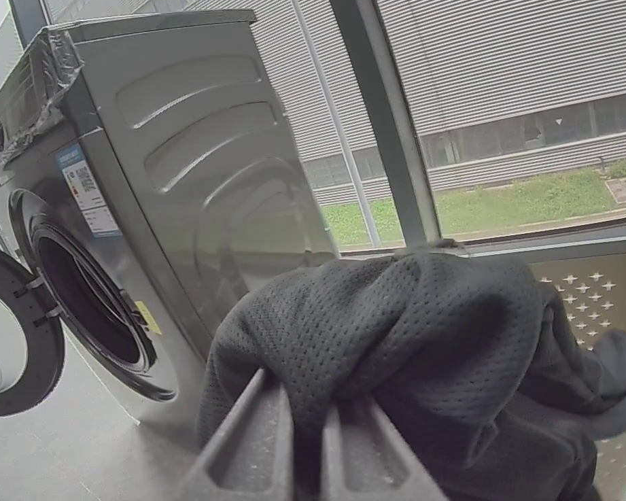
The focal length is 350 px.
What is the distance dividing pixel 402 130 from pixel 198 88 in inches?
21.93

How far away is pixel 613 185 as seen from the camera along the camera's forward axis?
80.1 centimetres

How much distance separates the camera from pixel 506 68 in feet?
2.43

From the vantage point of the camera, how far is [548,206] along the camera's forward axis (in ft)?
2.99

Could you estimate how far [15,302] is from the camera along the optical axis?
2.065ft

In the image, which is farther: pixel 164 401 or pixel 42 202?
pixel 164 401

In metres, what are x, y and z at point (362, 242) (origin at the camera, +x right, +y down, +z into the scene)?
(0.170, -0.026, 1.216)

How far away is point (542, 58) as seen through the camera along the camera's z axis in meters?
0.69

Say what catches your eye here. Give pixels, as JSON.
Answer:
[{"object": "dark fabric", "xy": [433, 353]}]

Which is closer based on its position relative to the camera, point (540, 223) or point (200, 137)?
point (200, 137)

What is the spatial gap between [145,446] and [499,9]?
1.43m

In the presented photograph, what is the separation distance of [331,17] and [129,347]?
92.3cm

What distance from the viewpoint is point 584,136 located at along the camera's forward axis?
76.0 cm

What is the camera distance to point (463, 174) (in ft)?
3.14

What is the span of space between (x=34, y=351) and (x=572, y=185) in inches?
55.65

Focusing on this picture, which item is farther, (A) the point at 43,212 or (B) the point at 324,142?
(B) the point at 324,142

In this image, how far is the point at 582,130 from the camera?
75.4 centimetres

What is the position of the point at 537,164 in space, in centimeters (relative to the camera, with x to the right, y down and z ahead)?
(61.7, -20.8, 85.7)
